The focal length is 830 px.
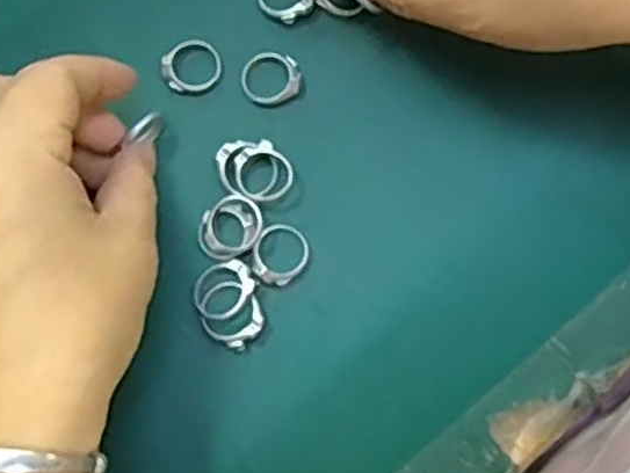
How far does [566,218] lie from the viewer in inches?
11.74

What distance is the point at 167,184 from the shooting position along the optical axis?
29.8cm

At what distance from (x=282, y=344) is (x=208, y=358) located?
0.084 ft

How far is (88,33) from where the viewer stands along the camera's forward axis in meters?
0.305

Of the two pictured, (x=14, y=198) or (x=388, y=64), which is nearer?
(x=14, y=198)

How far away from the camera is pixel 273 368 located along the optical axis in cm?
28.6

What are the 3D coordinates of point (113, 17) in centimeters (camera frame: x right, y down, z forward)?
(-7.6, -8.3, 30.6)

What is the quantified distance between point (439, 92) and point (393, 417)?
0.384 ft

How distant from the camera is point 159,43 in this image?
11.93 inches

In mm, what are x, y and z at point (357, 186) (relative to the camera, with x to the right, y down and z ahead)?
(15, -18, 298)

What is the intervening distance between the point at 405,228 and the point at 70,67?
12.8 cm

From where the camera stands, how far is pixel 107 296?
22.6 centimetres

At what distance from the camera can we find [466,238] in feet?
0.975

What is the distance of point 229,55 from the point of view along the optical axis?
0.302m

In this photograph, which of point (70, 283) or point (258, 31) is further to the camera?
point (258, 31)

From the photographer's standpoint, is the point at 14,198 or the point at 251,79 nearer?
the point at 14,198

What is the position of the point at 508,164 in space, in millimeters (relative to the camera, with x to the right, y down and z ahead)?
(70, -27, 301)

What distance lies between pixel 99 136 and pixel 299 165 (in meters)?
0.071

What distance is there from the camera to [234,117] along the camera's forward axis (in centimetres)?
29.9

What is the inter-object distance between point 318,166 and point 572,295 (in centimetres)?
10.0
